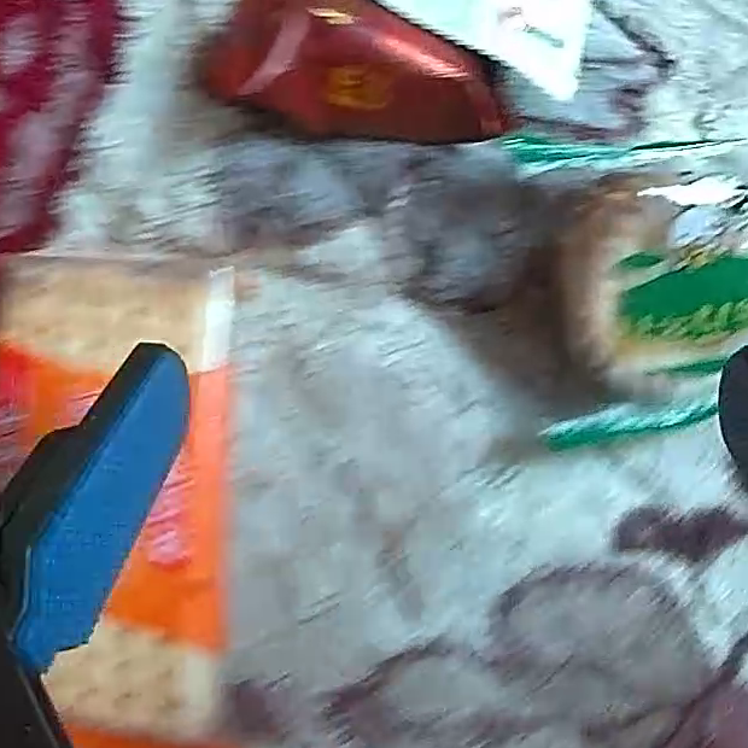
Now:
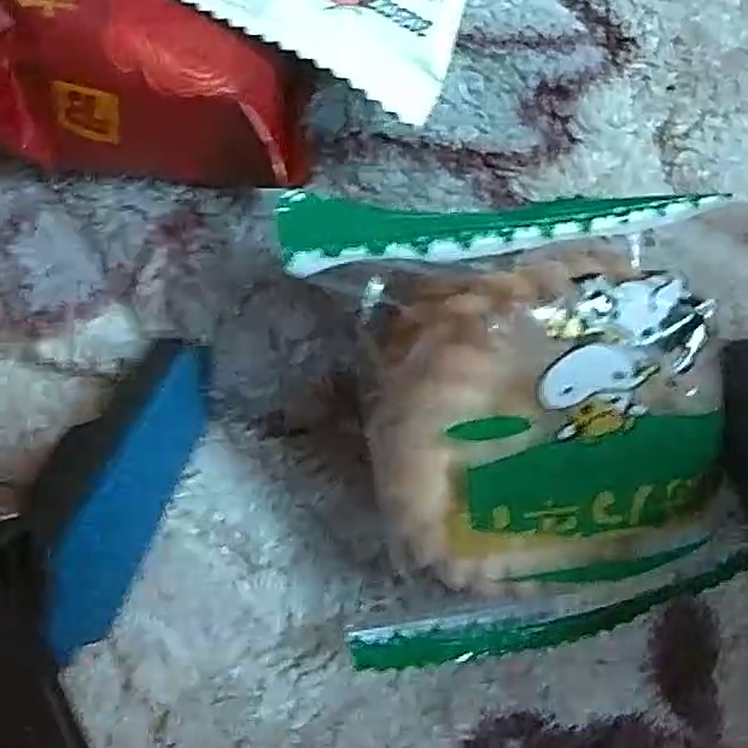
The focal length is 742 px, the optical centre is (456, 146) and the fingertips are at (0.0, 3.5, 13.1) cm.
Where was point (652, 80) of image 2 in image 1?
[688, 86]
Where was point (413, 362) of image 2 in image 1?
[594, 222]
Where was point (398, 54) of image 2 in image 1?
[549, 62]
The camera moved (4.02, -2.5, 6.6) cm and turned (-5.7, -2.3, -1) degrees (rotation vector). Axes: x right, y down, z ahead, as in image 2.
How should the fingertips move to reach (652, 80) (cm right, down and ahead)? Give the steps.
Same point in image 1: (688, 86)
Lens distortion: too large to triangulate
Depth by eye ~ 14.5 cm
Right of the camera = (x - centre x) * depth / focal length = (652 - 456) * 14.5 / 742 = 3.8 cm
Down from the camera = (y - centre y) * depth / focal length = (80 - 146) * 14.5 / 742 = -1.3 cm
Offset = (right, down, depth) - fingertips = (3.8, -1.3, 14.5) - (0.0, 3.5, 13.1) = (3.8, -4.8, 1.4) cm
Between the fingers? no
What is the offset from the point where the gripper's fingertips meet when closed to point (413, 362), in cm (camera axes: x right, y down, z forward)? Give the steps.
Same point in image 1: (594, 222)
Lens distortion: small
Without the rotation = (594, 222) rotated by (5.7, 2.3, 1) degrees = (624, 151)
Disparity in x = 624 - 413 = 211 px
Pixels from centre = 624 - 456 = 168 px
Depth = (focal length * move right - pixels from centre * move ahead) / disparity = (742 * 4.02 - 168 * 6.6) / 211 = (2982.84 - 1108.8) / 211 = 1874.04 / 211 = 8.9 cm
Right of the camera = (x - centre x) * depth / focal length = (413 - 456) * 8.9 / 742 = -0.5 cm
Down from the camera = (y - centre y) * depth / focal length = (362 - 146) * 8.9 / 742 = 2.6 cm
Offset = (right, down, depth) - fingertips = (-0.5, 2.6, 8.9) - (0.0, 3.5, 13.1) = (-0.5, -0.9, -4.2) cm
Between the fingers? no
